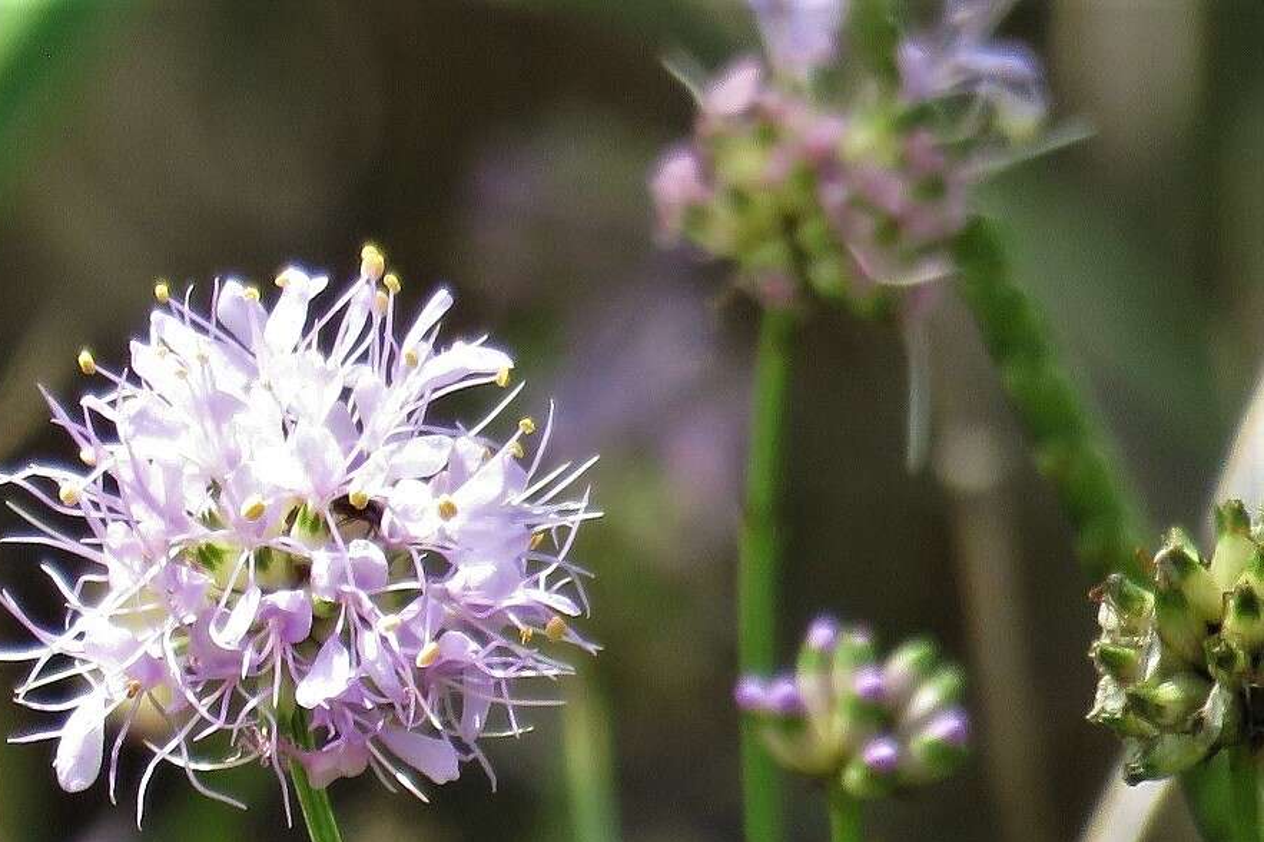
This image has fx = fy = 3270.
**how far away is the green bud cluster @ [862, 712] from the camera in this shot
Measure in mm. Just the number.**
150

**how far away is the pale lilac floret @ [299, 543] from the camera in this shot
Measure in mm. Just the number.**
140

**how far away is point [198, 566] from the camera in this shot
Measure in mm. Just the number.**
140

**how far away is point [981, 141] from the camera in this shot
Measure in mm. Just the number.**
172

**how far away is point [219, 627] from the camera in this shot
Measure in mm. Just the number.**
138

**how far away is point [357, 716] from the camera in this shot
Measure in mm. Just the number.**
138

